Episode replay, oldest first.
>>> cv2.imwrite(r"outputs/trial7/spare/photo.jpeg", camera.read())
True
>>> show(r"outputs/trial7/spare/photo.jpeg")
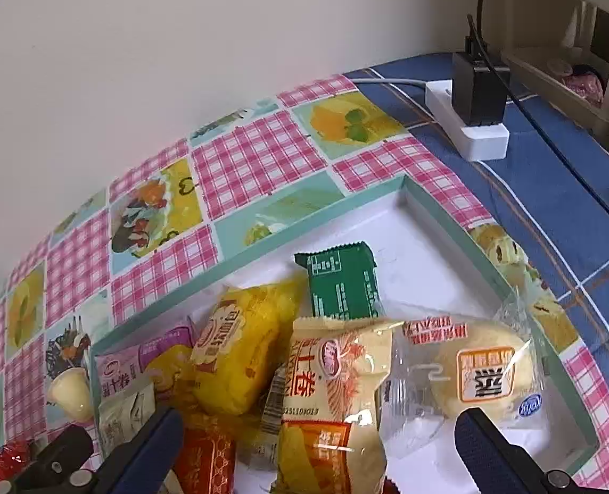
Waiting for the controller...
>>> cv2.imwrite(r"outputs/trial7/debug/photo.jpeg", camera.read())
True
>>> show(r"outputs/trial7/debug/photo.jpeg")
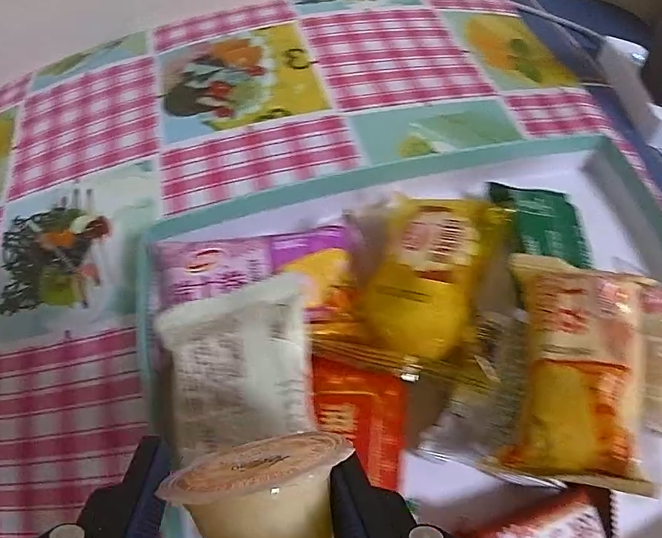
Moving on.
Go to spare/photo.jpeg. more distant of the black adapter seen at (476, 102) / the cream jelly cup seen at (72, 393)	The black adapter.
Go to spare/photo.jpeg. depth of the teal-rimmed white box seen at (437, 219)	8.6 inches.
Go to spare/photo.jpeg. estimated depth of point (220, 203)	12.1 inches.
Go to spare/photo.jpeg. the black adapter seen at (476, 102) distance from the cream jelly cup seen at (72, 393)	16.3 inches.
